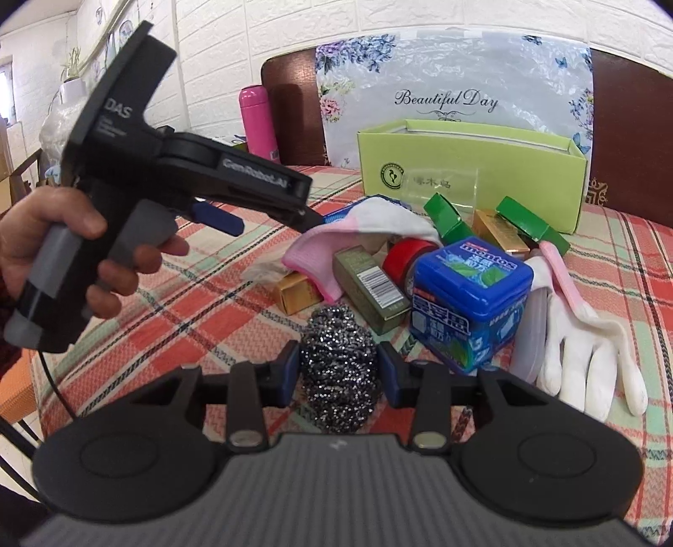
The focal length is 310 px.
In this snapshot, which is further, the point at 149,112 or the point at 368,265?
the point at 149,112

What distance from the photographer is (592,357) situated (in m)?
0.141

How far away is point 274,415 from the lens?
0.154 metres

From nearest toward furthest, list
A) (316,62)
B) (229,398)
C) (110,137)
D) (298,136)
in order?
(229,398) < (110,137) < (316,62) < (298,136)

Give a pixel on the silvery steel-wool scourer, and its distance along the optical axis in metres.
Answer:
(339, 362), 0.116 metres

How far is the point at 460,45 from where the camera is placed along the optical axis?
356 mm

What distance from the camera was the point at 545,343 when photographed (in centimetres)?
14.8

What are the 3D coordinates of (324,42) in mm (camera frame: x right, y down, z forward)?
(-24, -450, 492)

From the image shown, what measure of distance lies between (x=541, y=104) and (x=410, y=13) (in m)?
0.262

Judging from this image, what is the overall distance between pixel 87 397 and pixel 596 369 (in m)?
0.341

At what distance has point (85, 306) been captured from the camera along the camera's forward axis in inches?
5.33

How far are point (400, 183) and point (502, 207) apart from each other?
0.146m

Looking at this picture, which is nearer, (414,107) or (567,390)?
(567,390)

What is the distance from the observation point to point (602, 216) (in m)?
0.303

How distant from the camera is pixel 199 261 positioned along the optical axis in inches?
12.53

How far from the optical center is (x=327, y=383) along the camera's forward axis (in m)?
0.114

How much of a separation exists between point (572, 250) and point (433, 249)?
0.183 metres

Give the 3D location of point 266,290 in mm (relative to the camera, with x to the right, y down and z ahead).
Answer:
(-60, 16, 260)

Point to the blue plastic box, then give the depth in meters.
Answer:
(467,303), 0.143 meters
